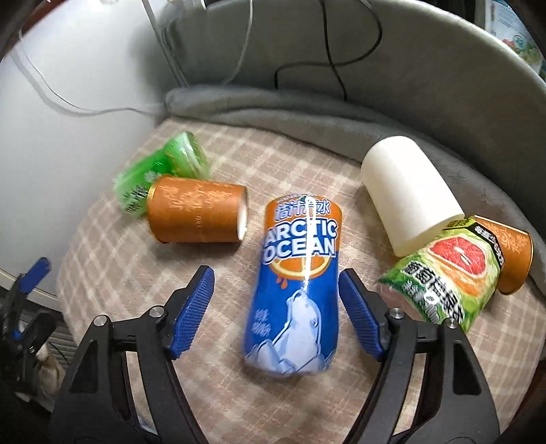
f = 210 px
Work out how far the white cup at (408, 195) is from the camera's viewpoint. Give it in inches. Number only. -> 5.3
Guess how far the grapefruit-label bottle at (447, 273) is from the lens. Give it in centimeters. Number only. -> 8.6
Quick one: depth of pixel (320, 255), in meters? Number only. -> 0.128
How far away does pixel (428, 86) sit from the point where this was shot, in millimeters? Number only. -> 134
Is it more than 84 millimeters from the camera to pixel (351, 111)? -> yes
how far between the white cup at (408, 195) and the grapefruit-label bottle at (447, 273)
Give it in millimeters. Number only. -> 70
